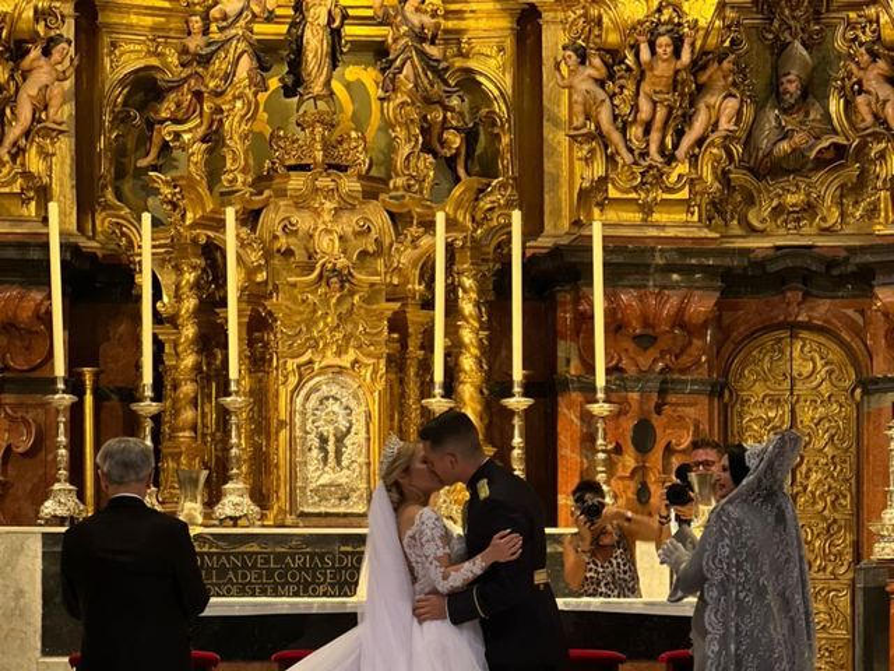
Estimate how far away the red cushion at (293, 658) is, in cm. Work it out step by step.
Edge pixels: (277, 670), (310, 650)
True size: about 16.9 cm
Size in pixels = sqrt((310 - 277)^2 + (670 - 650)^2) = 39 px
Focal length: about 2590 px
Depth = focal length * true size / size in pixels = 2590 * 16.9 / 39 = 1122.3 cm
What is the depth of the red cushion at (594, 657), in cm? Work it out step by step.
Edge pixels: (568, 654), (626, 658)
True size: about 25.0 cm
Size in pixels = sqrt((626 - 568)^2 + (658 - 654)^2) = 58 px
Depth = focal length * true size / size in pixels = 2590 * 25.0 / 58 = 1116.4 cm
